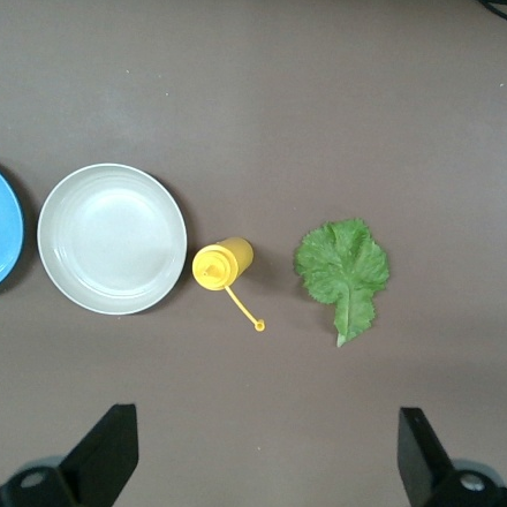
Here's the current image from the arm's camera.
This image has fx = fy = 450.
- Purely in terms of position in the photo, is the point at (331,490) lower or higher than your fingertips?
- In the photo, the point at (331,490) appears lower than the fingertips.
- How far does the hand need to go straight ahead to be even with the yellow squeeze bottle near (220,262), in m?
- 0.291 m ahead.
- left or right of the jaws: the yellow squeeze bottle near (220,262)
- Left for the yellow squeeze bottle near (220,262).
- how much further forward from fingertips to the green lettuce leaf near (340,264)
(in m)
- 0.424 m along the approach axis.
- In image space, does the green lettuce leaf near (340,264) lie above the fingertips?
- Yes.
